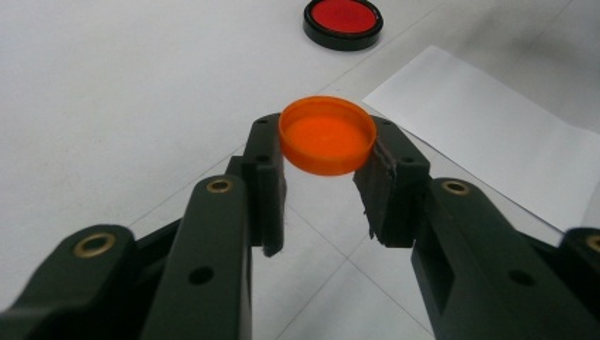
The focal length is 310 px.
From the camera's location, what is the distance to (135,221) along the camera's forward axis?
16.1 centimetres

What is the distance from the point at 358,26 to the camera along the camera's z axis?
257mm

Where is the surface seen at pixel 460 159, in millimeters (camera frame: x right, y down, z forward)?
(105, -7, 200)

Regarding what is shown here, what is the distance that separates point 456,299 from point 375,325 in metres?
0.094

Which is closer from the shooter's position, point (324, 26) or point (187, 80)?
point (187, 80)

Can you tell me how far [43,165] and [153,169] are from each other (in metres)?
0.062

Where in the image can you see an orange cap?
[327, 133]

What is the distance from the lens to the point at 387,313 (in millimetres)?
145

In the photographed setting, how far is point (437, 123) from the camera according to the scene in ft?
0.712

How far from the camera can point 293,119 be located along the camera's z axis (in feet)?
0.334

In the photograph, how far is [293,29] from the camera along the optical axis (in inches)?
10.58

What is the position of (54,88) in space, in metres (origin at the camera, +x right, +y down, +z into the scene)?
(-0.169, -0.056, 0.209)

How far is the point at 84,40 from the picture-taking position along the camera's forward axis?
240mm

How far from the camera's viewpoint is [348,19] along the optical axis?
261 mm

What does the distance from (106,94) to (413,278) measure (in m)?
0.226

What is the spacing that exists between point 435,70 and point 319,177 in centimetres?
14.7

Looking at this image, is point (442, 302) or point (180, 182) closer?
point (442, 302)

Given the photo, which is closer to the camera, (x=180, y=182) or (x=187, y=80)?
(x=180, y=182)
